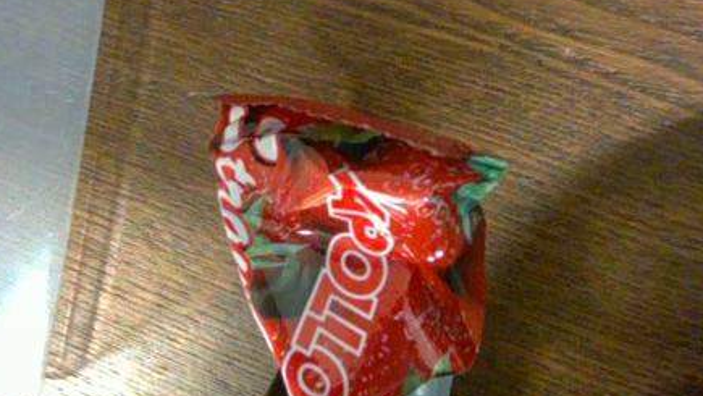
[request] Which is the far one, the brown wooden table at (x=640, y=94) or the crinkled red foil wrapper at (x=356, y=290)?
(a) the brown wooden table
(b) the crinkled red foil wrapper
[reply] a
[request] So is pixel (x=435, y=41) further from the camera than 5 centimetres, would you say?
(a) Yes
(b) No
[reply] a
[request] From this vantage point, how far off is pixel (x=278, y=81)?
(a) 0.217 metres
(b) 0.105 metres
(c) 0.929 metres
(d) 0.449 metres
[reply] b
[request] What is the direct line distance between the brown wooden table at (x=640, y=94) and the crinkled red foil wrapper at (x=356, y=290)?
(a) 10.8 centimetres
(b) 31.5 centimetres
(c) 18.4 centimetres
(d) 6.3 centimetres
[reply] d
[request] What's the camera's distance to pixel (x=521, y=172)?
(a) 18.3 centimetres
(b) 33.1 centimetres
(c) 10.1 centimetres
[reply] c
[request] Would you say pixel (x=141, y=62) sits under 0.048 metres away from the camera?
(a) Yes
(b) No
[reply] b
